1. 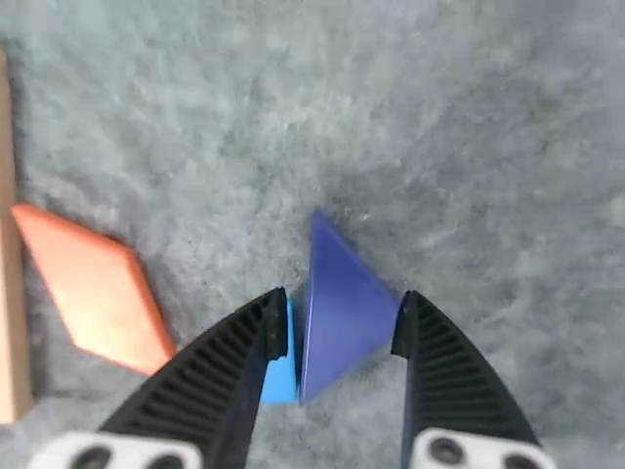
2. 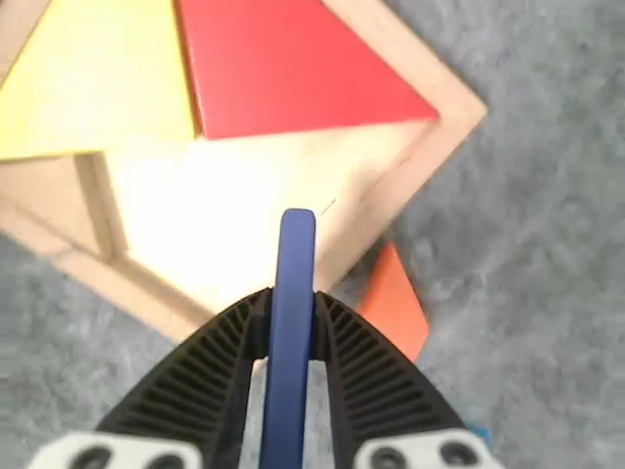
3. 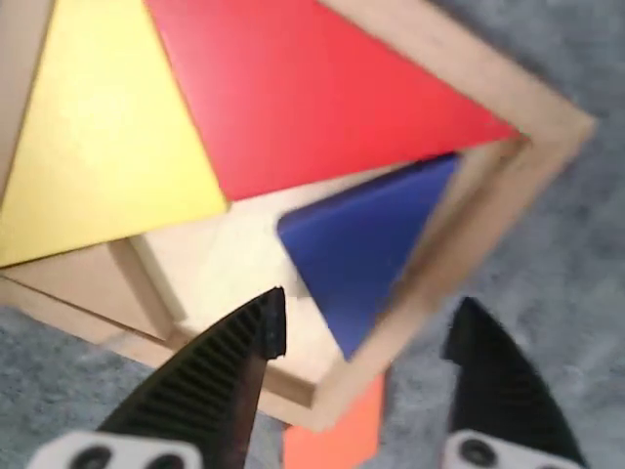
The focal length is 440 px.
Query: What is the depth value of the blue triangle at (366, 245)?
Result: 4.6 inches.
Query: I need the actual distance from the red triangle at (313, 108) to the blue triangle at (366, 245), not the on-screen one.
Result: 1.5 inches.
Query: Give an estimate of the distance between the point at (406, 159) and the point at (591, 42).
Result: 1.9 inches.
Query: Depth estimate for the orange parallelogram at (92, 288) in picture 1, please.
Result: 5.4 inches.
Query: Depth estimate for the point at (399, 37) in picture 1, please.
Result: 5.5 inches.
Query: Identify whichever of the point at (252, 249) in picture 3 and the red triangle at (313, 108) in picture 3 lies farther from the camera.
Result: The point at (252, 249) in picture 3.
